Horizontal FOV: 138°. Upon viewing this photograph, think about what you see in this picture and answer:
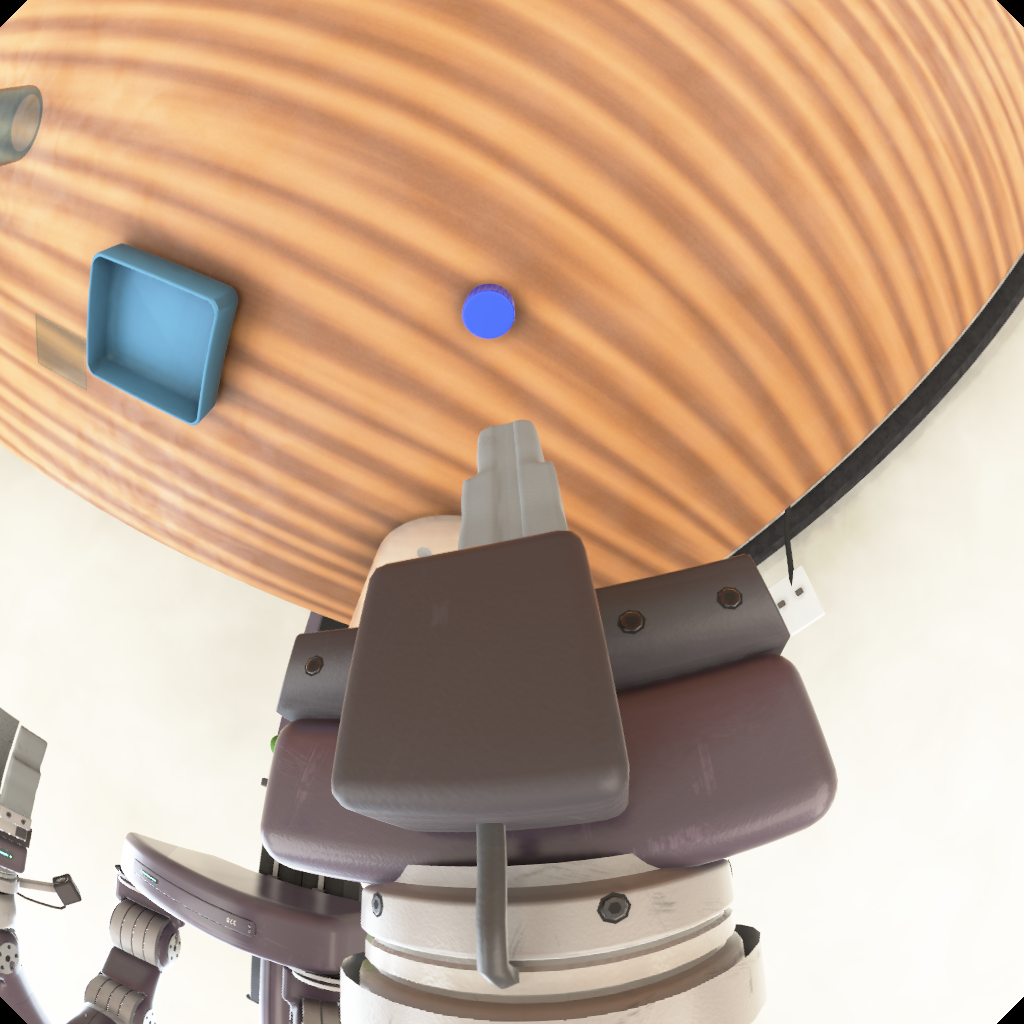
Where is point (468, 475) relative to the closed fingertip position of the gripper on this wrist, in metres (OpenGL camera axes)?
(-0.032, 0.005, -0.151)

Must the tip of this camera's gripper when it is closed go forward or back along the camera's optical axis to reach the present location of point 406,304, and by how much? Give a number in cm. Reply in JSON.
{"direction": "forward", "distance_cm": 6.3}

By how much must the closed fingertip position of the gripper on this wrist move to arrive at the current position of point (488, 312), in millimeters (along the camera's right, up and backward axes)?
(-13, 84, -51)

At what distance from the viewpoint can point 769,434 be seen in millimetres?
280

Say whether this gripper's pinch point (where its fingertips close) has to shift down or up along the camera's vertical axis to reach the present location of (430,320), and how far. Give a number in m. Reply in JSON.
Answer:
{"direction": "up", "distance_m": 0.090}

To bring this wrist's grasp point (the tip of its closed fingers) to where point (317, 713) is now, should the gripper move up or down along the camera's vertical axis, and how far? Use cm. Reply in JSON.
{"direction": "down", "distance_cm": 5.8}

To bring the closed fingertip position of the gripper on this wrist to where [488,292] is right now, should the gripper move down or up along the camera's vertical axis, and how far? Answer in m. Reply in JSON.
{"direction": "up", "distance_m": 0.093}

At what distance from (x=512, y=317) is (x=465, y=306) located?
0.026 metres

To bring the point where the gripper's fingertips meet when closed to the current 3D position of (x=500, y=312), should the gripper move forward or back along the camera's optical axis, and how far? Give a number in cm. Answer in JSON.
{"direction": "forward", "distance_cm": 5.1}

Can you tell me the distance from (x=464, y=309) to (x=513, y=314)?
0.086 ft

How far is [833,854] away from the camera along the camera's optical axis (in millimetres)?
715

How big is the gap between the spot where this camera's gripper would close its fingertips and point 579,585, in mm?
112

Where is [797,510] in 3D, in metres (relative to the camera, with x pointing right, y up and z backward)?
(1.051, 0.006, -1.321)

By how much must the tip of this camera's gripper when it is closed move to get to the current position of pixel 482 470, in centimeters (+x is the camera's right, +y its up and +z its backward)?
(-1.0, -0.9, 2.8)

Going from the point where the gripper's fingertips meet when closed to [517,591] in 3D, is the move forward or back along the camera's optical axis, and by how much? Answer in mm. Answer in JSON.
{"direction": "back", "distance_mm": 107}

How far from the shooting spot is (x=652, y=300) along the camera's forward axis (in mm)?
218

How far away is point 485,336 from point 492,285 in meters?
0.029

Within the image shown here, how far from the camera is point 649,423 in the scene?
27.7 centimetres

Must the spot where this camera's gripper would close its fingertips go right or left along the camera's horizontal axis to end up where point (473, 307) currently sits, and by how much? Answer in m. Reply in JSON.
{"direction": "left", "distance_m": 0.021}

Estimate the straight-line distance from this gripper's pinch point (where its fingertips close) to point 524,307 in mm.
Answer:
116
